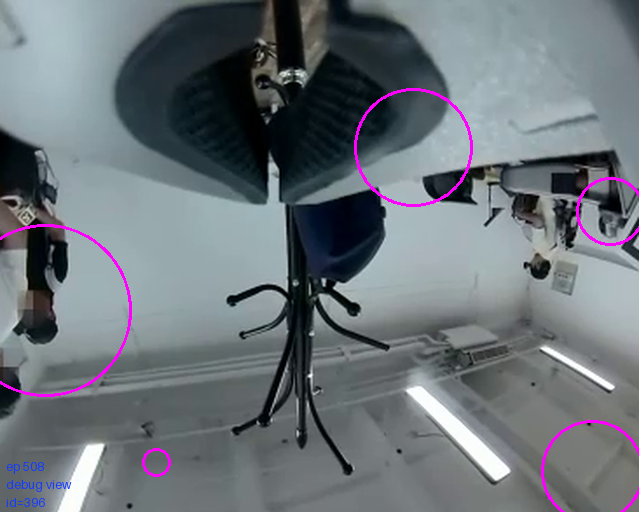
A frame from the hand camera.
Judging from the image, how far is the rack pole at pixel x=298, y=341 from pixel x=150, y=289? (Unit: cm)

276.6 cm.

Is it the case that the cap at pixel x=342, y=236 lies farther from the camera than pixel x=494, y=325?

No.

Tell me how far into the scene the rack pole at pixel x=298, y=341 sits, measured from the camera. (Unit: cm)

48.3 cm.

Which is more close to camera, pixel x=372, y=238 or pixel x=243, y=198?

Pixel x=243, y=198.

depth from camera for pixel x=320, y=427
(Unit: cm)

47.5 cm.

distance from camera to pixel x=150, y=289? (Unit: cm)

256.4 cm.

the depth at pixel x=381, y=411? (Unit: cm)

316.7 cm.

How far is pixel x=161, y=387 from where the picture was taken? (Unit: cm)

228.2 cm.

